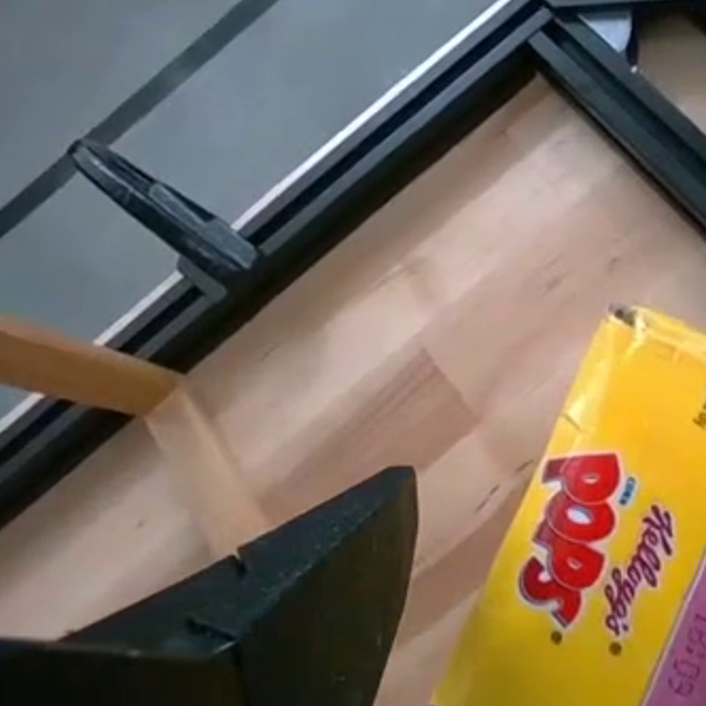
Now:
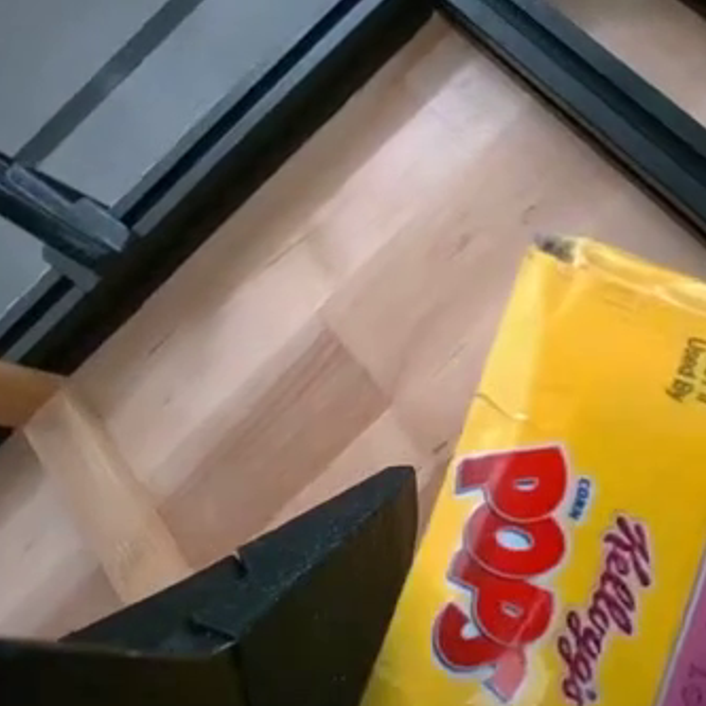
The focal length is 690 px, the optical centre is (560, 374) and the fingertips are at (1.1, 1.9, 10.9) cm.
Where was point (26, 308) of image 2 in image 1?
[158, 311]
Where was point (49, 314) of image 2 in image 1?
[179, 319]
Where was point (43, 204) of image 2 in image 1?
[183, 221]
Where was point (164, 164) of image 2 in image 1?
[289, 193]
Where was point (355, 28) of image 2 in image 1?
[468, 88]
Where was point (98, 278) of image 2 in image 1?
[226, 292]
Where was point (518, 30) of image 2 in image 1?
[615, 100]
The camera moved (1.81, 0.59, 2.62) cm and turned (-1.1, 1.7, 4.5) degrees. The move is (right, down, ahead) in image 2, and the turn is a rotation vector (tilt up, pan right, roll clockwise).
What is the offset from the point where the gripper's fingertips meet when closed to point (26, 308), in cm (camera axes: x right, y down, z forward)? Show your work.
Match in image 1: (158, 311)
Lens distortion: small
With the camera's turn undone = (158, 311) rotated by (1.1, -1.7, -4.5) degrees = (125, 330)
Disparity in x = 125 − 26 = 99 px
Pixels from centre = 125 − 560 = -435 px
Depth = (focal length × move right − pixels from centre × move ahead) / disparity = (690 × 1.81 − (-435) × 2.62) / 99 = (1248.9 − (-1139.7)) / 99 = 2388.6 / 99 = 24.1 cm
Right of the camera ≈ -18.9 cm
Down from the camera ≈ -2.3 cm
From the fingertips = (right, down, depth) − fingertips = (-18.9, -2.3, 24.1) − (1.1, 1.9, 10.9) = (-20.0, -4.2, 13.2) cm
Would the fingertips close on that exact spot? no
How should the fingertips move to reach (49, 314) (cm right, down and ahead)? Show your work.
Match in image 1: (179, 319)
Lens distortion: small
With the camera's turn undone = (179, 319) rotated by (1.1, -1.7, -4.5) degrees = (148, 336)
Disparity in x = 148 − 49 = 99 px
Pixels from centre = 148 − 560 = -412 px
Depth = (focal length × move right − pixels from centre × move ahead) / disparity = (690 × 1.81 − (-412) × 2.62) / 99 = (1248.9 − (-1079.44)) / 99 = 2328.34 / 99 = 23.5 cm
Right of the camera ≈ -17.6 cm
Down from the camera ≈ -2.0 cm
From the fingertips = (right, down, depth) − fingertips = (-17.6, -2.0, 23.5) − (1.1, 1.9, 10.9) = (-18.7, -3.9, 12.6) cm
Would the fingertips close on that exact spot? no
